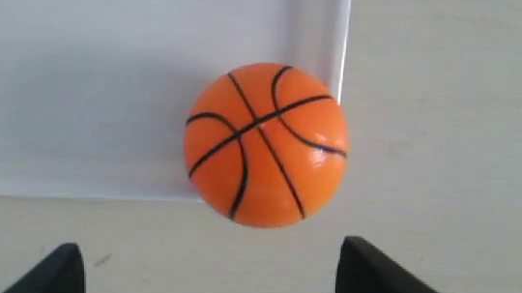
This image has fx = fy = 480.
From this photo, how wide is the orange ball?

It's about 0.056 m across.

what is distance of the orange ball to the camera

Estimated at 0.149 m.

